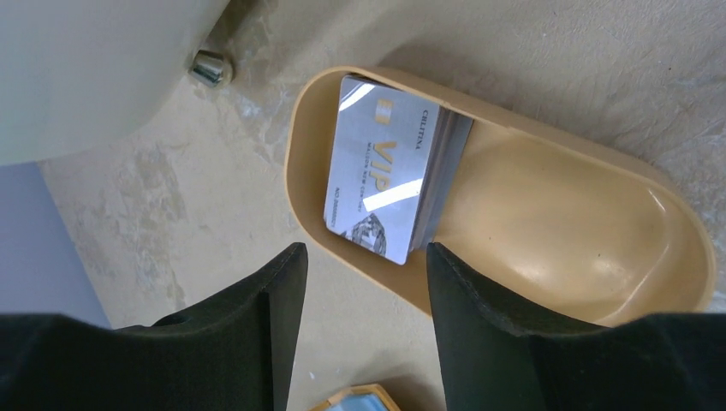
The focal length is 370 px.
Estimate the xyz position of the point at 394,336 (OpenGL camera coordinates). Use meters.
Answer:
(0.017, -0.088, -0.262)

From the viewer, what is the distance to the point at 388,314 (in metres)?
0.259

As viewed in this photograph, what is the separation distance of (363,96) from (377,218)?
0.062 metres

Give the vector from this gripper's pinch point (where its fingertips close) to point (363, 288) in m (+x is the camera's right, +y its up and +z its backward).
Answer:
(-0.003, -0.040, -0.115)

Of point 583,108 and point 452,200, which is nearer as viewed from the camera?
point 583,108

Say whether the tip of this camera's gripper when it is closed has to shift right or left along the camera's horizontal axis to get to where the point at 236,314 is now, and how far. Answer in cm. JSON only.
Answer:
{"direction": "left", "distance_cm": 2.6}

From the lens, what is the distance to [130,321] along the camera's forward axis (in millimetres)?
560

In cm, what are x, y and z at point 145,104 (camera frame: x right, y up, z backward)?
(-13.2, 6.3, -21.6)

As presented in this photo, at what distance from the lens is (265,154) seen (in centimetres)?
28.1

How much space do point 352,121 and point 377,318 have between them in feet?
0.478

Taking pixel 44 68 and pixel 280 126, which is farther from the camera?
pixel 280 126

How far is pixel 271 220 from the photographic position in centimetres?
30.0

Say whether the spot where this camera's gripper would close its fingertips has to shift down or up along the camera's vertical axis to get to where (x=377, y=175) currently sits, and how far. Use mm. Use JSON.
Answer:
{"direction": "up", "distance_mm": 34}

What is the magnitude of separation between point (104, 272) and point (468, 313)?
0.646 meters

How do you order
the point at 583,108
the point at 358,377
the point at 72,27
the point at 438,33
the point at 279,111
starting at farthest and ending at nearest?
the point at 358,377, the point at 279,111, the point at 438,33, the point at 583,108, the point at 72,27

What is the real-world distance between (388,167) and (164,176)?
0.289 metres

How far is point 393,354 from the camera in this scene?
26.8cm

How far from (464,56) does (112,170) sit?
0.438m

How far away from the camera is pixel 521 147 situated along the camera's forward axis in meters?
0.174

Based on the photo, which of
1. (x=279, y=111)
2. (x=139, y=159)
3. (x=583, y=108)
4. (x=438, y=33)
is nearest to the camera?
(x=583, y=108)

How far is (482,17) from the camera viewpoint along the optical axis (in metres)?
0.171

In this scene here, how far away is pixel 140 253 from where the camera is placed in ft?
1.524

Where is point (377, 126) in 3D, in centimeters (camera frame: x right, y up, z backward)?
(0.3, 4.1, -17.9)

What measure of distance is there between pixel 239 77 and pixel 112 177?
281mm

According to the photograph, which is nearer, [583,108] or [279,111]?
[583,108]

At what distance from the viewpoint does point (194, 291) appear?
0.411 metres

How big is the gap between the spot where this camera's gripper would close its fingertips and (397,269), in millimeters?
61
